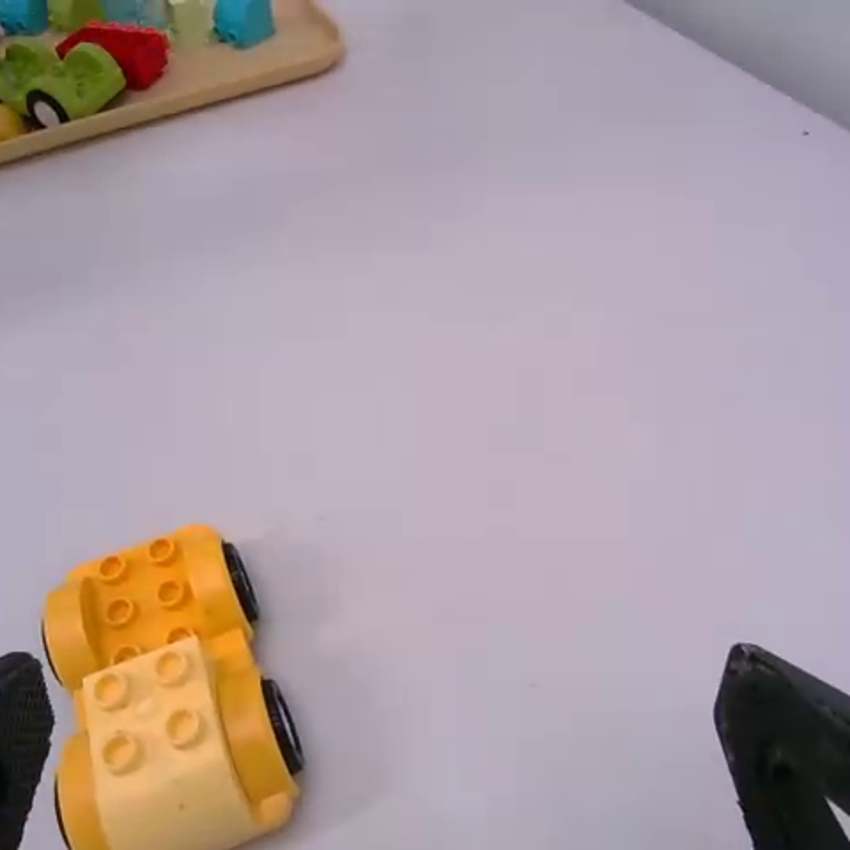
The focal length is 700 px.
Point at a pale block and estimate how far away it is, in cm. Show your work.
Pixel: (163, 764)
Edge pixels: (94, 777), (223, 739)
Size in the image = sqrt((223 - 94)^2 + (777 - 739)^2) = 134 px
Actual size: about 3.2 cm
Distance = focal length * actual size / size in the image = 700 * 3.2 / 134 = 16.7 cm
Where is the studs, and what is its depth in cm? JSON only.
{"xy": [174, 666], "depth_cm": 18.2}
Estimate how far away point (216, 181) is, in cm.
39.0
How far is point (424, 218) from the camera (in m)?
0.35
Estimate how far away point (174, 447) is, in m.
0.28
